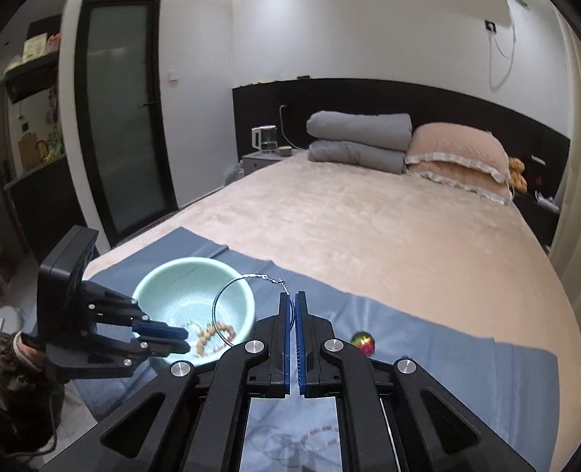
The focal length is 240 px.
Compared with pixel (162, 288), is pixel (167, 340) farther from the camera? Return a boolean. False
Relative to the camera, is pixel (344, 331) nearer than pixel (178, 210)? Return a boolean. True
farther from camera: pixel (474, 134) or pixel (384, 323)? Pixel (474, 134)
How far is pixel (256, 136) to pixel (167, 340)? Roughly 70.8 in
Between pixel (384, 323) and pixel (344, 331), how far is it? Roughly 3.0 in
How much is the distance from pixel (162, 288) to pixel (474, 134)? Roughly 62.3 in
